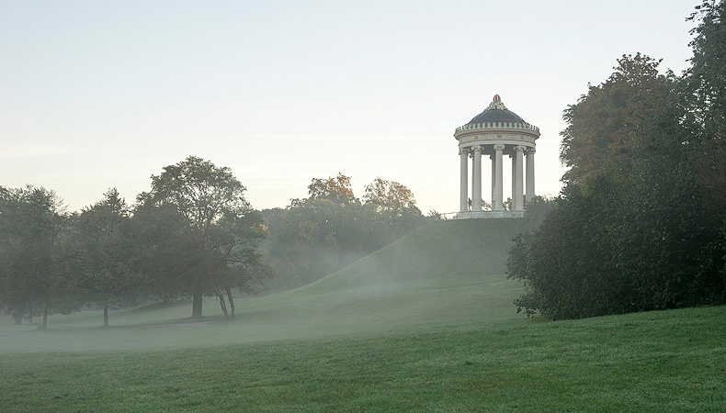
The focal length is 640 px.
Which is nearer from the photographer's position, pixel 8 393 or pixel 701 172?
pixel 8 393

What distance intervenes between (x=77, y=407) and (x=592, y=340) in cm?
1152

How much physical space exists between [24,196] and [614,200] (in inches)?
1783

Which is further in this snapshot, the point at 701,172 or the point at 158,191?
the point at 158,191

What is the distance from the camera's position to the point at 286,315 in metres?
46.6

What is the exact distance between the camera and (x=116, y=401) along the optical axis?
41.8ft

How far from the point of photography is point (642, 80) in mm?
39781

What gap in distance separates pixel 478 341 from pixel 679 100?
1658 centimetres

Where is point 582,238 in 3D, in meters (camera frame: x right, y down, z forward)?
(8.42, 1.22, 24.61)

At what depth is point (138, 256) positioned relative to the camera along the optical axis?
157ft

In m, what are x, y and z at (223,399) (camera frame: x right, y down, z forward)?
(-2.66, 3.70, 12.25)

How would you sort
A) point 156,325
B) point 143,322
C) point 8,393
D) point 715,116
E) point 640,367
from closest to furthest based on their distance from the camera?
point 640,367
point 8,393
point 715,116
point 156,325
point 143,322

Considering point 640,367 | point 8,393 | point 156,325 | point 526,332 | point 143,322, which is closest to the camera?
point 640,367

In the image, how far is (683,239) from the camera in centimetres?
2061

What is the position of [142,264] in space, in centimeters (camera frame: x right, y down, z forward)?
(-1638, 434, 4766)

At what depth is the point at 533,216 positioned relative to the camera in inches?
2496

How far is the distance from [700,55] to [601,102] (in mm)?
13219

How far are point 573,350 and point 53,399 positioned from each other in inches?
442

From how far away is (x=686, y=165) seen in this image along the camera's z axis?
21109 mm

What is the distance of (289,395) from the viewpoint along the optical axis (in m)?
12.3

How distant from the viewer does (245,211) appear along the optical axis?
52656mm

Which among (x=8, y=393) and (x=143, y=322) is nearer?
(x=8, y=393)

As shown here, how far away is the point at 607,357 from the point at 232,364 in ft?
29.9
